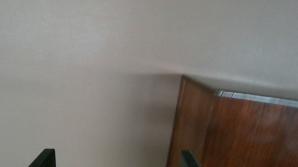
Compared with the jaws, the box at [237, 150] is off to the right.
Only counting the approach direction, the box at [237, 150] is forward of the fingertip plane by 134 millimetres.
